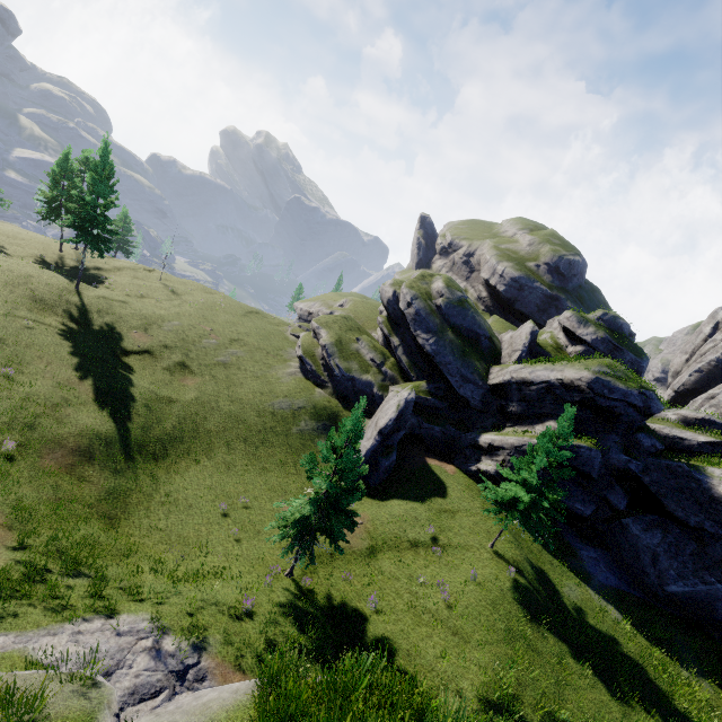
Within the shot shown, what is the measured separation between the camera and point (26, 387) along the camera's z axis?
23.3 meters

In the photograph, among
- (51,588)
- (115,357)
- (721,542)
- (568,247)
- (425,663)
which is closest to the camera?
(51,588)

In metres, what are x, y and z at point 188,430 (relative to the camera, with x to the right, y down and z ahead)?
(-14.00, 5.65, 29.38)

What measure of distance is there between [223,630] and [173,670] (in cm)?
232

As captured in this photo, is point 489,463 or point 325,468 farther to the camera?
point 489,463

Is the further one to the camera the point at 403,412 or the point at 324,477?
the point at 403,412

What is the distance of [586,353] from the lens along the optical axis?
113 feet

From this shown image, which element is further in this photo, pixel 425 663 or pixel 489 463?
pixel 489 463

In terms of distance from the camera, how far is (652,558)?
83.4 feet

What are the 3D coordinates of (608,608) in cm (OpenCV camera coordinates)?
(1568, 1568, 2286)

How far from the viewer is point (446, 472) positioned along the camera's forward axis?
1233 inches

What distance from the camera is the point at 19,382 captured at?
910 inches

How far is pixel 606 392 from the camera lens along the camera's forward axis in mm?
24688

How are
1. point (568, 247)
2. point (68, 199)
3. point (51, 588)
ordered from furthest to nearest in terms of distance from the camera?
point (568, 247) > point (68, 199) > point (51, 588)

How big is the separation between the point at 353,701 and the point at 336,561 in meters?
16.2

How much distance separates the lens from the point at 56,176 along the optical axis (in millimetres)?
44969

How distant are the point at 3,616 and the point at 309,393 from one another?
2721 cm

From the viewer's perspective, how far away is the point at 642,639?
21.3 m

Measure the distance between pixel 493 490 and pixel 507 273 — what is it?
40669mm

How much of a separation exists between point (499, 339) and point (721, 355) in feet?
114

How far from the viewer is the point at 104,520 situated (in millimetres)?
19828

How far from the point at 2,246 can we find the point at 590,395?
209ft

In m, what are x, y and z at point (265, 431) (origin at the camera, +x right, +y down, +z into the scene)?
(-8.54, 6.32, 32.34)
